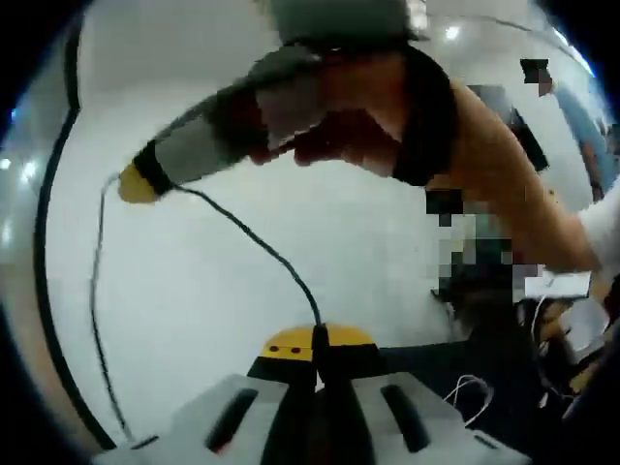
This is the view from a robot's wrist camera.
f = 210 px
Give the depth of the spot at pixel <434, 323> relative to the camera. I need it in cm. Looking through the camera, the spot at pixel <434, 323> is about 112.6cm away.
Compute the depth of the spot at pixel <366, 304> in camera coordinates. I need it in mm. Relative to the camera, the spot at pixel <366, 304> sits at a depth of 894mm.
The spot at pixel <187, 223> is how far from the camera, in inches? In camera coordinates, the spot at pixel <187, 223> has a depth of 24.4in.
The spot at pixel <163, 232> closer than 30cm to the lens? No.
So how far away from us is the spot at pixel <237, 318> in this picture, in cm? The range from the camera to the spot at pixel <237, 318> is 59.3cm.
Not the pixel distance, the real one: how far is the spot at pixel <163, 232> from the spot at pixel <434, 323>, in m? In the real scene, the spot at pixel <163, 232> and the spot at pixel <434, 323> are separated by 1.571m, point to point.
